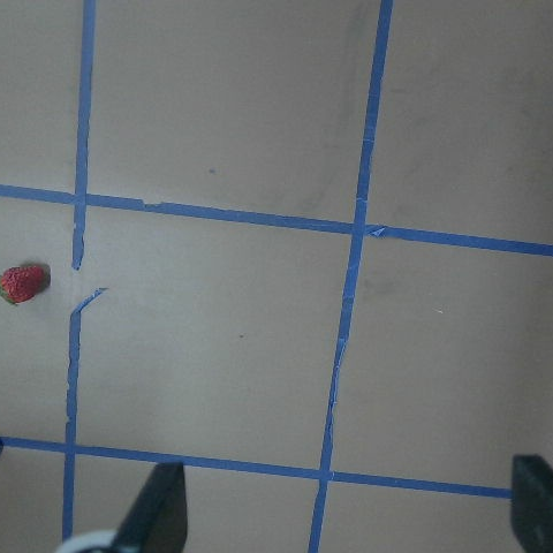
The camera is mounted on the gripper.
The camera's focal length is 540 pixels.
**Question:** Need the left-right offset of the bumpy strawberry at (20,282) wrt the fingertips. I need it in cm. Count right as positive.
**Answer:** -25.8

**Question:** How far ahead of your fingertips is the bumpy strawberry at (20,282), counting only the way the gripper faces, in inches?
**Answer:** 11.7

